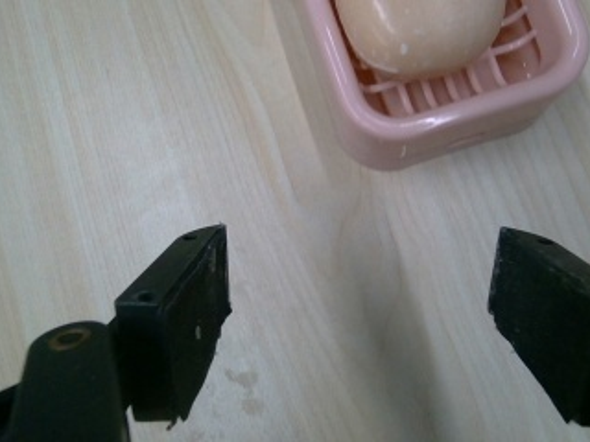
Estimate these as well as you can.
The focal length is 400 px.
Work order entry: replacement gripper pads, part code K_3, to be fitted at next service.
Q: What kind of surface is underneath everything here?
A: It is a pale surface with a wood-grain pattern.
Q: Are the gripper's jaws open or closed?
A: The jaws are open, with a wide gap between them.
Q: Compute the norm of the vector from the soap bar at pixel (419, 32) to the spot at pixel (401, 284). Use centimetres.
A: Estimated: 8.9 cm.
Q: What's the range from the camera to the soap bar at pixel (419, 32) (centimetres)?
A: Close to 12.2 cm.
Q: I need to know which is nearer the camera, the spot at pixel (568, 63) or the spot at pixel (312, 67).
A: The spot at pixel (568, 63) is in front.
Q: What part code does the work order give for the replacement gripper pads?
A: K_3
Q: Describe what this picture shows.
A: A black two-fingered gripper is over a pale wood-grain surface, with a pink slatted dish holding a smooth peach-colored object near the top right.
